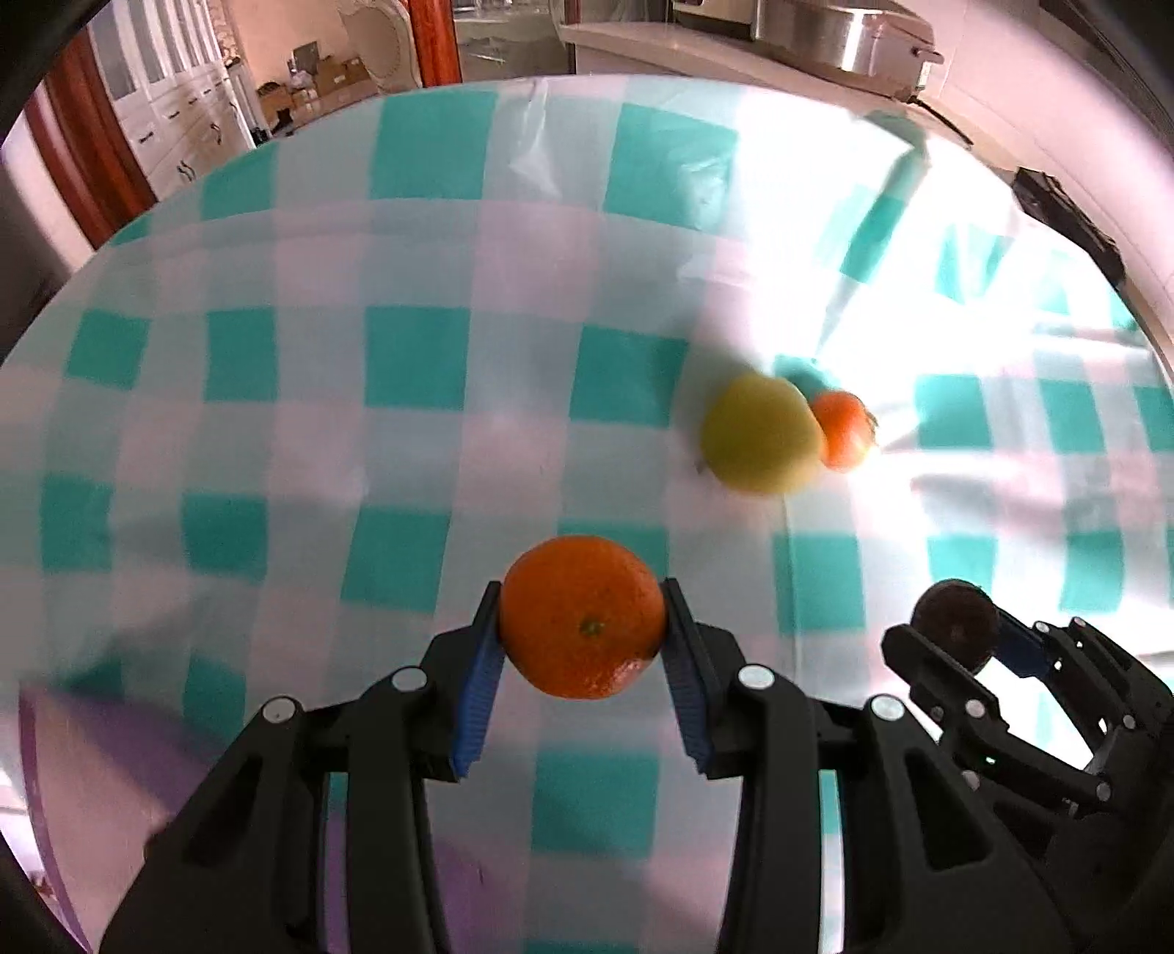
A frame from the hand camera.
What gripper opening do I need for the orange located at 580,610, in centimeters? Use a full sentence.
The width of the orange located at 580,610 is 3.8 centimeters.
Which object lies further away from the lens, the orange located at 580,610 or the teal checked cloth? Use a full sentence.
Ranking the orange located at 580,610 and the teal checked cloth by depth, the farther comes out as the teal checked cloth.
